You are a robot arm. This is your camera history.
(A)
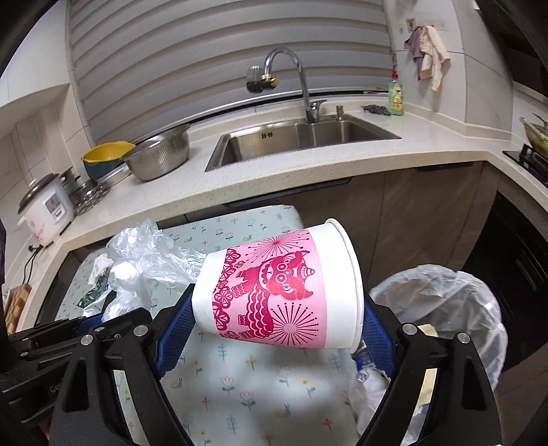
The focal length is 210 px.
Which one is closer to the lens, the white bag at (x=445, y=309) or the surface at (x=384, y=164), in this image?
white bag at (x=445, y=309)

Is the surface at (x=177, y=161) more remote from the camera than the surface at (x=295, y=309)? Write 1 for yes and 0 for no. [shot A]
1

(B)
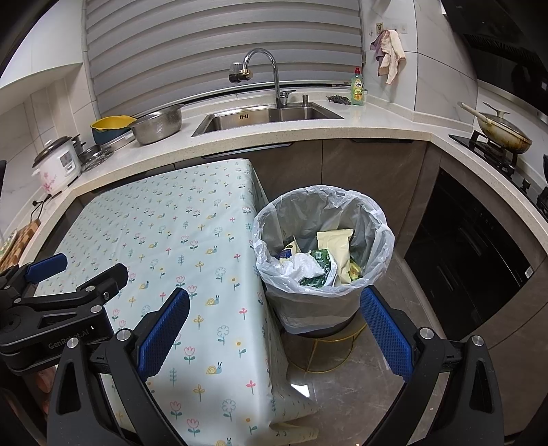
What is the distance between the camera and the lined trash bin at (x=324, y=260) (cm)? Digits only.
40.6

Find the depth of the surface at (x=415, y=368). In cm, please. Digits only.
5.0

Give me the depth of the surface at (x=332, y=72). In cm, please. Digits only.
96.7

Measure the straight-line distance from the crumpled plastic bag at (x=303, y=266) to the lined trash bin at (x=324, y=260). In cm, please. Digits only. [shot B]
4.3

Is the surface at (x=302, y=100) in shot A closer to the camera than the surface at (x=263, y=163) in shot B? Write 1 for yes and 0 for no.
0

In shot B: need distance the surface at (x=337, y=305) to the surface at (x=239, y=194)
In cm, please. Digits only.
31.1

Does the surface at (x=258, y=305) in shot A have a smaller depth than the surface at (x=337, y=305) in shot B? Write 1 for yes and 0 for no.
1

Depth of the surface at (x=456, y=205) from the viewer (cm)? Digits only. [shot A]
57.4

